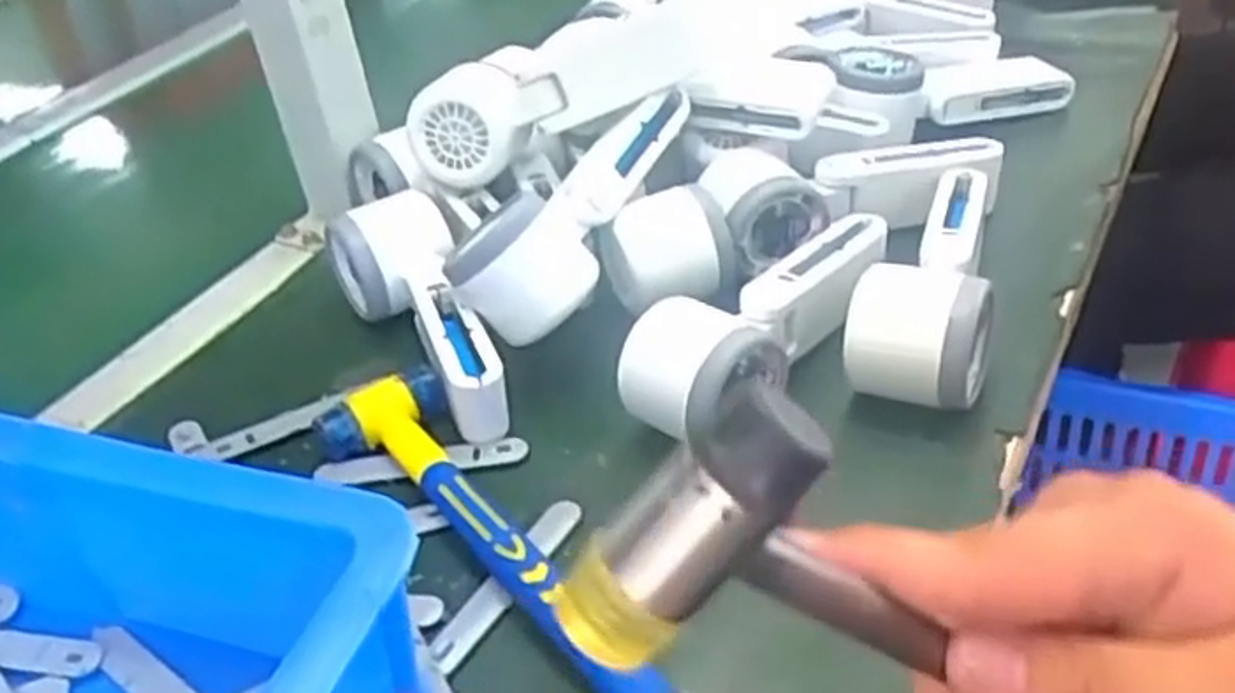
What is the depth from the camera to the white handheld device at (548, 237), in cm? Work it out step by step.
Edges: (462, 304), (688, 95)
Real size across the line of sight ≈ 14.9 cm
Size in the image = √((688 − 462)² + (304 − 95)²) = 308 px
Focal length ≈ 1110 px
Distance = focal length × real size ÷ size in the image = 1110 × 14.9 ÷ 308 = 53.7 cm
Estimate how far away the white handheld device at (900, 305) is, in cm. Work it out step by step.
Edges: (957, 168), (928, 408)
Real size across the line of sight ≈ 11.6 cm
Size in the image = √((957 − 928)² + (408 − 168)²) = 242 px
Distance = focal length × real size ÷ size in the image = 1110 × 11.6 ÷ 242 = 53.2 cm
